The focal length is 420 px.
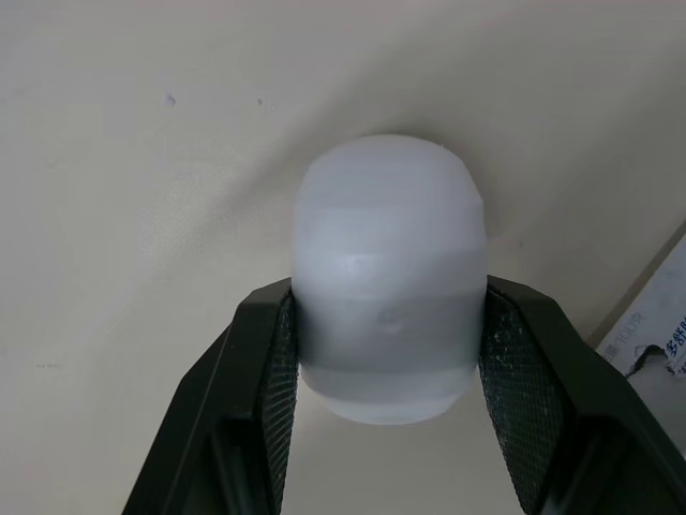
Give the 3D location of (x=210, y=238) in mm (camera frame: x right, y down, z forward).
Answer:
(-35, -5, 108)

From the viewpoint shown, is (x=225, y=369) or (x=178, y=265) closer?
(x=225, y=369)

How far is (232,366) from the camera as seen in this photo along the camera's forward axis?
65mm

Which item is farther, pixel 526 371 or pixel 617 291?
pixel 617 291

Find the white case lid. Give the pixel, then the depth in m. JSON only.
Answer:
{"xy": [389, 279], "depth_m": 0.078}

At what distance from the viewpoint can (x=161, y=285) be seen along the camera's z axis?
11.3 centimetres

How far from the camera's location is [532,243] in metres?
0.094

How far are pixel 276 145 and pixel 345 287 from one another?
43 mm

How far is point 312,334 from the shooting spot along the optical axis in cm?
8.4

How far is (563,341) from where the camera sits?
0.216ft

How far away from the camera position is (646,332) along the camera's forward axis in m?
0.098

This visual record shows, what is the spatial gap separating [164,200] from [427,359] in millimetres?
78

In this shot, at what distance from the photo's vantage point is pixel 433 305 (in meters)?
0.079

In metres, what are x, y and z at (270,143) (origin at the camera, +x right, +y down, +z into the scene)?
(-0.018, -0.028, 0.102)

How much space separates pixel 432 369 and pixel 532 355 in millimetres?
21

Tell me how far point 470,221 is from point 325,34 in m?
0.056

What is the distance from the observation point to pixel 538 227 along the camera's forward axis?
0.309ft
